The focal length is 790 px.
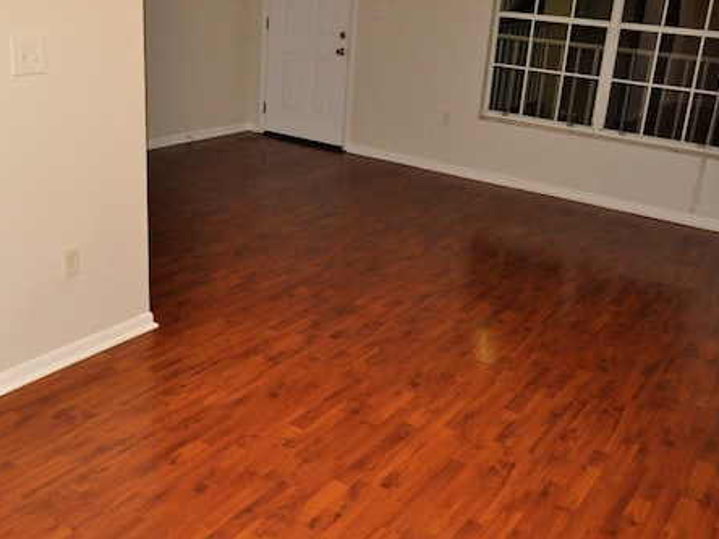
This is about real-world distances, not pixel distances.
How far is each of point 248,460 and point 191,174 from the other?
3589 mm

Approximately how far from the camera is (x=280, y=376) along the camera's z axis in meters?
3.16

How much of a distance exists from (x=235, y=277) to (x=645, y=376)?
2013 mm

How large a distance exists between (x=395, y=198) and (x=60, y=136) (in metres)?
3.13

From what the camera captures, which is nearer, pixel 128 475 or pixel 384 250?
pixel 128 475

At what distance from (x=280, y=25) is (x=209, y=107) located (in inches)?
38.4

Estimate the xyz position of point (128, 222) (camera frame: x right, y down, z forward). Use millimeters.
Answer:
(-954, -194, 3222)

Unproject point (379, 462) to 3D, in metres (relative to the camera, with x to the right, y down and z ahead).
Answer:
(0.07, 0.65, 2.67)

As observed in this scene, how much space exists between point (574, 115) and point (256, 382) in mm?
3818

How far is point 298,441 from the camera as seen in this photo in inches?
108

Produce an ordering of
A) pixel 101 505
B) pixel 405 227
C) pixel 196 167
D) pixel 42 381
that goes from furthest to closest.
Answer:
pixel 196 167 → pixel 405 227 → pixel 42 381 → pixel 101 505

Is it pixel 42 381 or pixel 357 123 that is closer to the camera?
pixel 42 381

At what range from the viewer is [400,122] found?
655cm

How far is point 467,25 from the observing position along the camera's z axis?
6017 millimetres

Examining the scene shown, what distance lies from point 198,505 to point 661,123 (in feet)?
14.7

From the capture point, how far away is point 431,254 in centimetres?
463

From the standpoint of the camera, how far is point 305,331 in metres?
3.56

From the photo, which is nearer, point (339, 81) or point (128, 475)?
point (128, 475)

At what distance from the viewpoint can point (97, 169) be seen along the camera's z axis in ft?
9.89

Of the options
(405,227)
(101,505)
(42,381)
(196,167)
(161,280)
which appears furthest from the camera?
(196,167)

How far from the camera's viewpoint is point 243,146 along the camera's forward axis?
6809mm

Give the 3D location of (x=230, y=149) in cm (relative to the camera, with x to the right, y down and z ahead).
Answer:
(-110, -102, 666)

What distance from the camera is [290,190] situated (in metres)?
5.63
